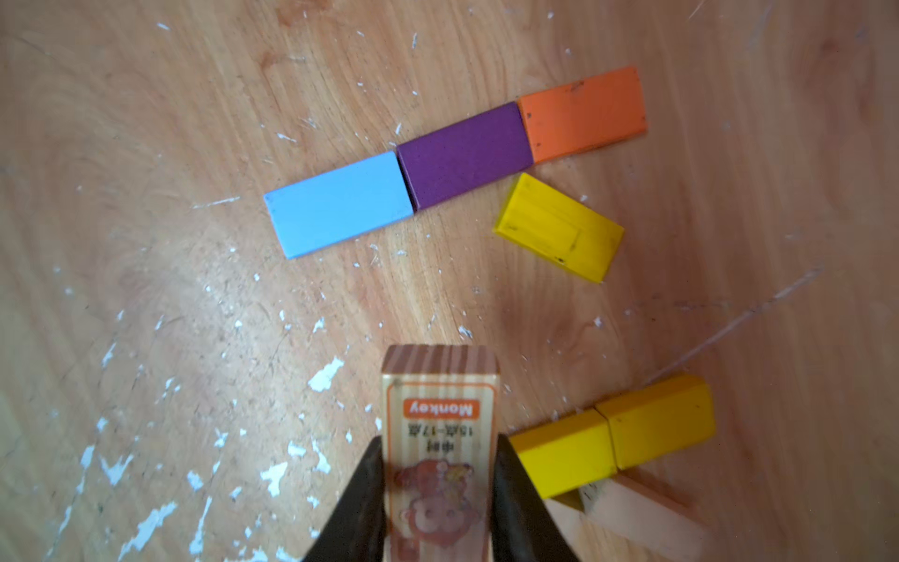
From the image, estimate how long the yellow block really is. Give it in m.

approximately 0.063 metres

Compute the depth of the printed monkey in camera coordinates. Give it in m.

approximately 0.080 metres

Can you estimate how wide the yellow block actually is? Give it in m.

approximately 0.031 metres

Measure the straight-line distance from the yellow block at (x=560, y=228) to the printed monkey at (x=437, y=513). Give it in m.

approximately 0.125 metres

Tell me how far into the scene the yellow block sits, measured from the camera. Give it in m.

approximately 0.156 metres

